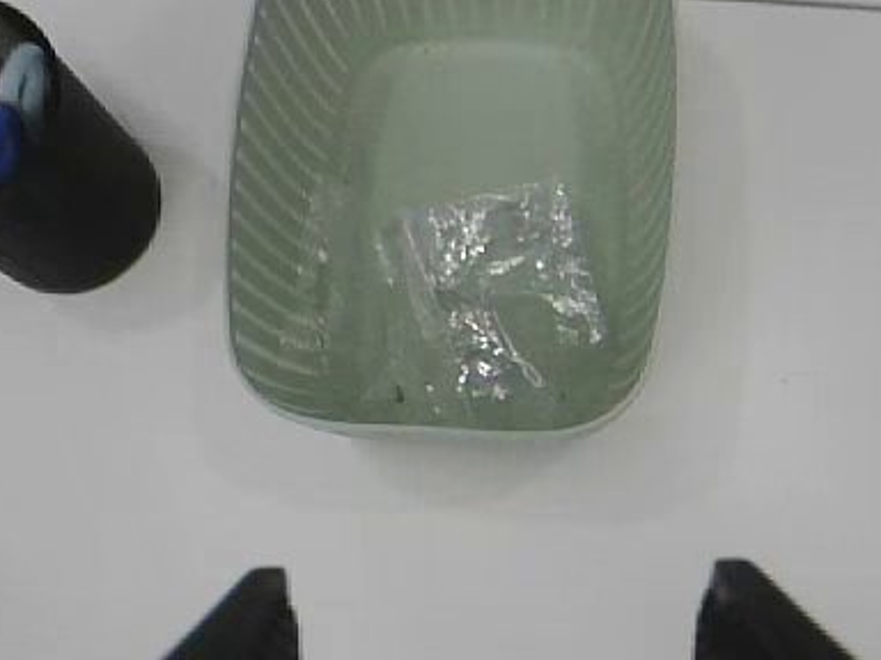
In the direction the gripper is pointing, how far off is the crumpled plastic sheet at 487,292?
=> 0.335 m
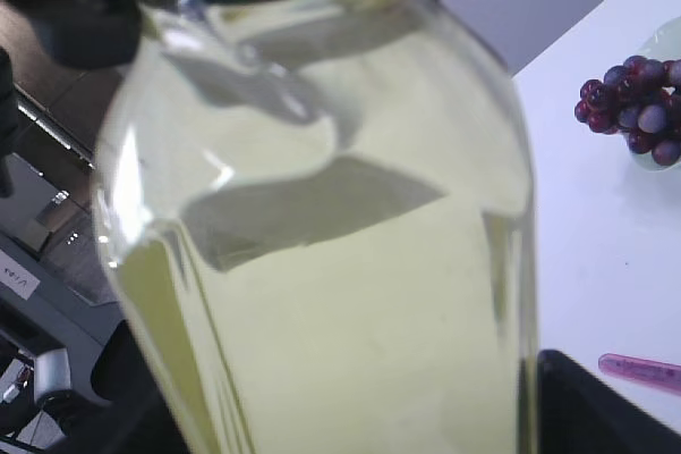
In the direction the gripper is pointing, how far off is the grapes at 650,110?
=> 0.276 m
